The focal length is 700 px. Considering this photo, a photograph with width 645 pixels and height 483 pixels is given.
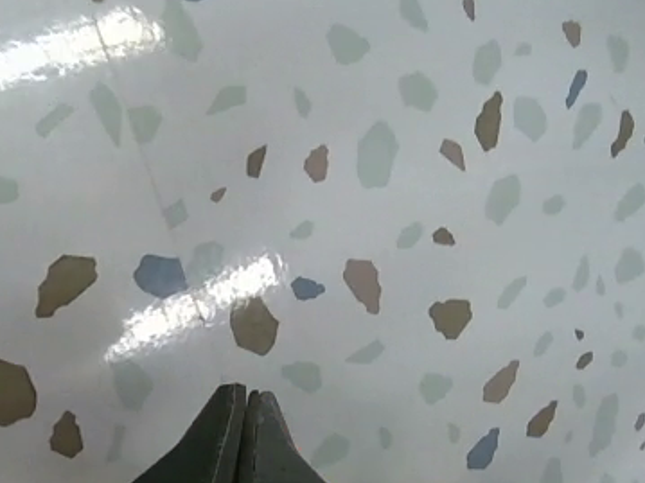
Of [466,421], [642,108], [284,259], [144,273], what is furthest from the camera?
[642,108]

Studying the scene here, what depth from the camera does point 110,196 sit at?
180 millimetres

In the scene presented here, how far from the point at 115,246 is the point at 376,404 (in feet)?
0.341

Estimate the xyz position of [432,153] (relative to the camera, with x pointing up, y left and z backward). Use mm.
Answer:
(29, -36, -237)

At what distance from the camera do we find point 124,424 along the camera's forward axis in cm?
18.7

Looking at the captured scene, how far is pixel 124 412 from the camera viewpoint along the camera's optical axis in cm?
18.7

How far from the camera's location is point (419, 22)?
229mm

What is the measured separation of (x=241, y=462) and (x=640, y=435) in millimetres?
274

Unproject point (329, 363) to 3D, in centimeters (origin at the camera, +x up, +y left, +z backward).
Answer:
(-3.9, -0.2, -22.2)

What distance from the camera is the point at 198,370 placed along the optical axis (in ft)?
0.648

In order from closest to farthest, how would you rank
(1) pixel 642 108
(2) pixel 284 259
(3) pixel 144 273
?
(3) pixel 144 273, (2) pixel 284 259, (1) pixel 642 108

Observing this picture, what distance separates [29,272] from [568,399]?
21.7 centimetres

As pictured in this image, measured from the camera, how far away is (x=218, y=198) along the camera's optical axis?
19.6 centimetres

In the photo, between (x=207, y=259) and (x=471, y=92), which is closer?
(x=207, y=259)

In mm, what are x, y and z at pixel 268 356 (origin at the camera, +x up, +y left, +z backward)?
(-35, 16, -210)

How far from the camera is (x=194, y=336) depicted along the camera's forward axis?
7.71 inches

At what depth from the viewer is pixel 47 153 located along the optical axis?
17.1 centimetres

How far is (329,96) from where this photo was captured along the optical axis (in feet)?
0.700

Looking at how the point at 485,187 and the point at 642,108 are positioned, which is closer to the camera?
the point at 485,187

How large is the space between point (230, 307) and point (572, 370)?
0.517ft

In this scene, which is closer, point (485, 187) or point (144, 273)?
point (144, 273)

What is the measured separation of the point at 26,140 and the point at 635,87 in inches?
9.24

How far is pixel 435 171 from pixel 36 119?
12.8cm
